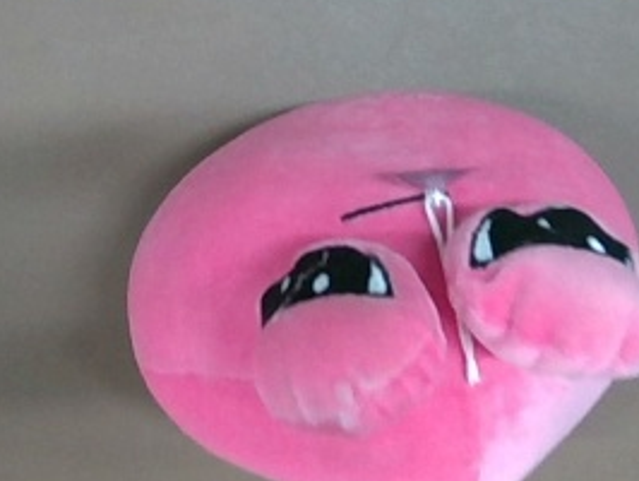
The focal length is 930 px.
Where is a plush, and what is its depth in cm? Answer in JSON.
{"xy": [385, 294], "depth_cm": 23.3}
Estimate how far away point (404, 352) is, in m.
0.223
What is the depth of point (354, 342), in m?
0.225
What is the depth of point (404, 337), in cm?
22.5
